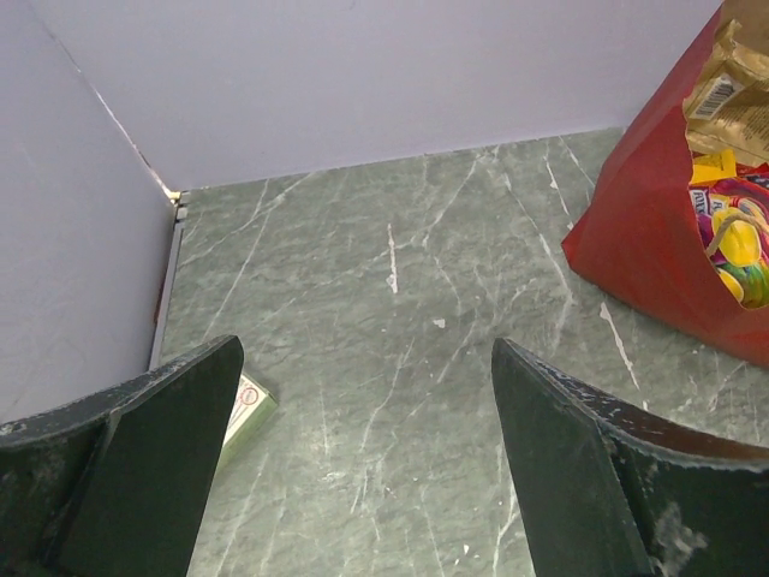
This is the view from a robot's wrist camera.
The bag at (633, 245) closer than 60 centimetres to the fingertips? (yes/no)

yes

